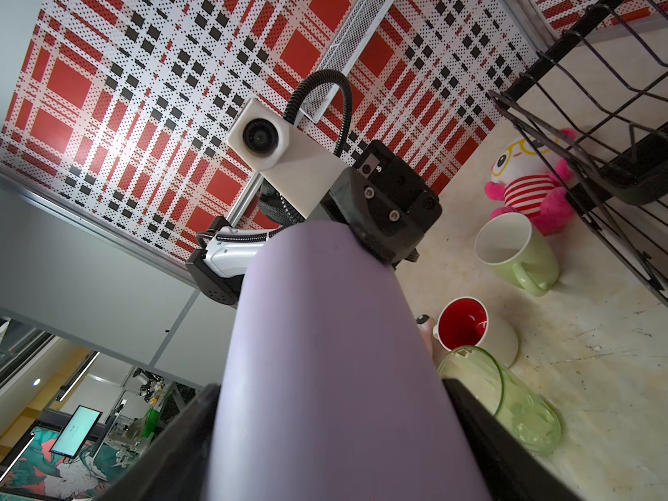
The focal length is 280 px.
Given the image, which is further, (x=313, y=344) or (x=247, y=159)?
(x=247, y=159)

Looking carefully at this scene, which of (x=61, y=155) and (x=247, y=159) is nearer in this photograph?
(x=247, y=159)

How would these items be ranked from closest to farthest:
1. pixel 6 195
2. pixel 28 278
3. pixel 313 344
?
pixel 313 344 → pixel 6 195 → pixel 28 278

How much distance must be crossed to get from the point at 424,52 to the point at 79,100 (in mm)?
827

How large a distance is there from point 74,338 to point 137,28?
0.88 metres

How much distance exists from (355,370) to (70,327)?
119.0 cm

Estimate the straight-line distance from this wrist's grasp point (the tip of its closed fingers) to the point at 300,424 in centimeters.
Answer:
3.7

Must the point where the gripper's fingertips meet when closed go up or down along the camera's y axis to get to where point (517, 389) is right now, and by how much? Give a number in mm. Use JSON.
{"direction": "down", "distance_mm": 92}

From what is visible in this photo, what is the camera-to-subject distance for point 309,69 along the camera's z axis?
26.35 inches

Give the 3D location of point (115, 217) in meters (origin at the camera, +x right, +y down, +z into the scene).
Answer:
(-0.592, -0.083, 0.746)

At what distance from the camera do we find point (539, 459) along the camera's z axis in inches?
13.42

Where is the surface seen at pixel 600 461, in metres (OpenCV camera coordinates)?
(0.279, 0.207, 0.302)

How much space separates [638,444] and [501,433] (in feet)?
1.19

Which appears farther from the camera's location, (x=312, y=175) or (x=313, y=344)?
(x=312, y=175)

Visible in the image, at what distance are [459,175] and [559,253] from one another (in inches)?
14.08

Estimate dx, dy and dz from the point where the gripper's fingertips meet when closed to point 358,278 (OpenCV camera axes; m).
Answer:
(0.010, -0.040, 0.007)

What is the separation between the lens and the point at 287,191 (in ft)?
0.64

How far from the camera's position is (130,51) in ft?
2.00

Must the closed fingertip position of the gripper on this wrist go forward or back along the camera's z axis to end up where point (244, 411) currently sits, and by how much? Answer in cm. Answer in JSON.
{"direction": "back", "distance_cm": 2.8}

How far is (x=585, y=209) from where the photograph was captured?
38.7 centimetres

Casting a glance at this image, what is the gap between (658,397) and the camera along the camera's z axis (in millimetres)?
291

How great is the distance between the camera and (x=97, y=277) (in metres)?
0.82

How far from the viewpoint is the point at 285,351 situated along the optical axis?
0.08 m

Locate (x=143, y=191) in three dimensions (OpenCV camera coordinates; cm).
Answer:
(-50.3, -14.6, 72.9)

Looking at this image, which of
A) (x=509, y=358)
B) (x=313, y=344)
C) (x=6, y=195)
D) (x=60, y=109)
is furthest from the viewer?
(x=6, y=195)

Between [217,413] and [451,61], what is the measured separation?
874mm

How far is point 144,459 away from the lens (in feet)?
0.21
